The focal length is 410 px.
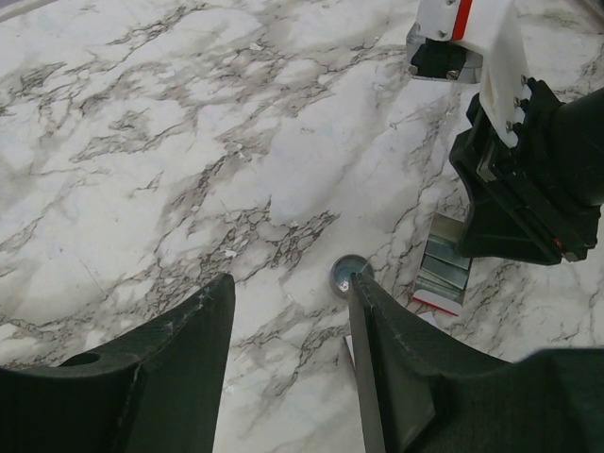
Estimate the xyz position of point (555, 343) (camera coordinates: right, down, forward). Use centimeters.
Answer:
(19.8, 9.1, 31.0)

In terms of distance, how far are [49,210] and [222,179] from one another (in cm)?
13.3

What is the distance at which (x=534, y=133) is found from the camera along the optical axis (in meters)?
0.21

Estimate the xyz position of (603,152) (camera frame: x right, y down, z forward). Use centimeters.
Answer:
(14.1, -3.5, 18.5)

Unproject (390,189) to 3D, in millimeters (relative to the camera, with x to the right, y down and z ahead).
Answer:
(75, -32, 346)

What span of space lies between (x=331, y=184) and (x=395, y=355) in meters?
0.27

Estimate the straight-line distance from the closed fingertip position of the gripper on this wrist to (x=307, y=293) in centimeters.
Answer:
16.3

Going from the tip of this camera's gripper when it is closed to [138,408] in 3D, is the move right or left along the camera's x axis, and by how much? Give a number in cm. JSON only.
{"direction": "left", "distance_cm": 2.2}

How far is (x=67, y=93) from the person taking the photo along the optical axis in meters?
0.36

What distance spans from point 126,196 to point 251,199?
98 millimetres

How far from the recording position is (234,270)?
1.023 feet

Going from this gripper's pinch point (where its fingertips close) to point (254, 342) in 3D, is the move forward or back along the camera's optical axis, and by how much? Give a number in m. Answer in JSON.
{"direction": "forward", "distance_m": 0.145}

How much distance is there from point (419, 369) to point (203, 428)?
6.5cm

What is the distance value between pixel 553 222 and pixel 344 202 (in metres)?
0.16

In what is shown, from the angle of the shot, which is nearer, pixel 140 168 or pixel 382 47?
pixel 140 168

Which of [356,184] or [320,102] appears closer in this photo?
[356,184]

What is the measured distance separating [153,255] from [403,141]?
23.2 cm

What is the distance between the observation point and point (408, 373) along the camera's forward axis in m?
0.07

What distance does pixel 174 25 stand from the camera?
392mm

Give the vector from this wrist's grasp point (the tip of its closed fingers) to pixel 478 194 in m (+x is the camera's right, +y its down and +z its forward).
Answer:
(0.109, -0.040, 0.093)

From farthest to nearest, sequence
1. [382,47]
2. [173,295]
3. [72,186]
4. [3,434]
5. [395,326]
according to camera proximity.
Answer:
1. [382,47]
2. [72,186]
3. [173,295]
4. [395,326]
5. [3,434]

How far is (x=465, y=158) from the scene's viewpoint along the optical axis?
219 mm

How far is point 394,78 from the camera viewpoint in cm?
38.9

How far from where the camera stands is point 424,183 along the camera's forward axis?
35.1 cm

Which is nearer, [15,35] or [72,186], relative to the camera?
[72,186]

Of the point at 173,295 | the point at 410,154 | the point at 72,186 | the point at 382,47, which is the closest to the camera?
the point at 173,295

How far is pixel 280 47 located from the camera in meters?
0.39
